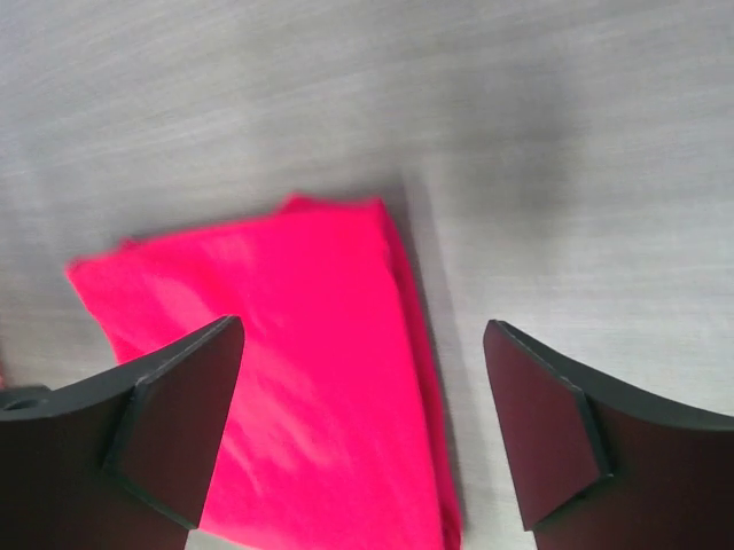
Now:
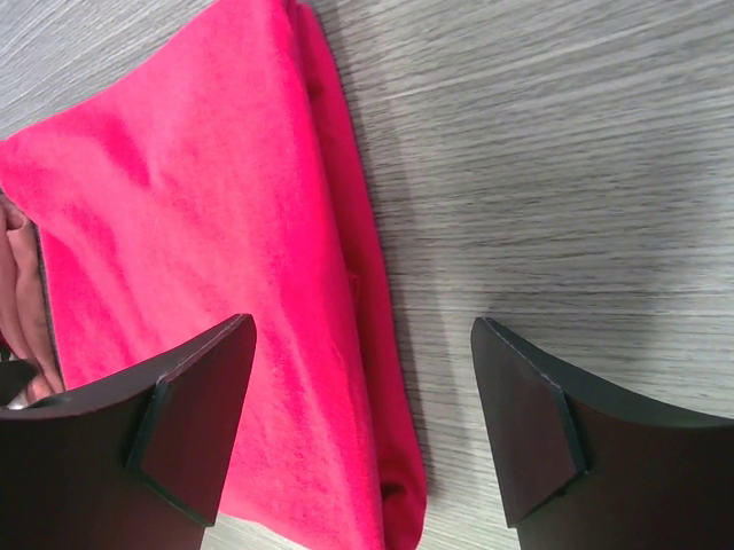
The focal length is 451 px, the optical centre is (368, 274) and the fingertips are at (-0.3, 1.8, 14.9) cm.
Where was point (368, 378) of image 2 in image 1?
[433, 456]
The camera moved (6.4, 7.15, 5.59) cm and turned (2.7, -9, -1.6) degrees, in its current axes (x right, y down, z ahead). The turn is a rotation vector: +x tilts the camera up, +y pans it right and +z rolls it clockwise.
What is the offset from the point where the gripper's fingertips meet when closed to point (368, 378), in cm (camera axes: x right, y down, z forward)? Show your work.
Match in image 1: (433, 456)
Lens distortion: small
With the camera's turn undone = (433, 456) rotated by (-2.7, 9, 1.6) degrees = (504, 491)
Disparity in x = 504 - 368 = 136 px
Pixels from centre = 504 - 368 = 136 px
Depth = (focal length * move right - pixels from centre * move ahead) / disparity = (451 * 6.4 - 136 * 5.59) / 136 = (2886.4 - 760.24) / 136 = 2126.16 / 136 = 15.6 cm
Right of the camera = (x - centre x) * depth / focal length = (368 - 368) * 15.6 / 451 = 0.0 cm
Down from the camera = (y - centre y) * depth / focal length = (378 - 274) * 15.6 / 451 = 3.6 cm
From the fingertips = (right, down, depth) - fingertips = (0.0, 3.6, 15.6) - (-0.3, 1.8, 14.9) = (0.3, 1.8, 0.7) cm
Would closing now pinch that exact spot? maybe
